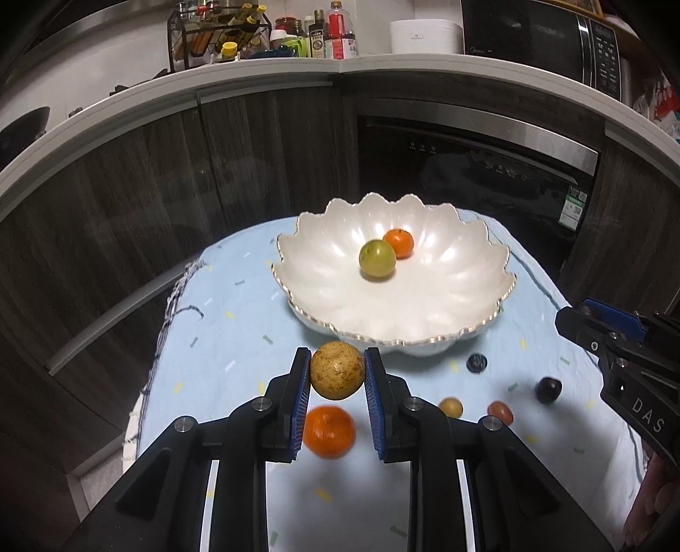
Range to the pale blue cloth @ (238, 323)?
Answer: 11.9 inches
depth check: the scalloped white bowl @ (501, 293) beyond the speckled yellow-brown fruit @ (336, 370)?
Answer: yes
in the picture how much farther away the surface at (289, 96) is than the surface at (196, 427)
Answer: 16.1 inches
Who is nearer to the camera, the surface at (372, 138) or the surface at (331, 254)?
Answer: the surface at (331, 254)
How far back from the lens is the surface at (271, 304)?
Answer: 12.8 inches
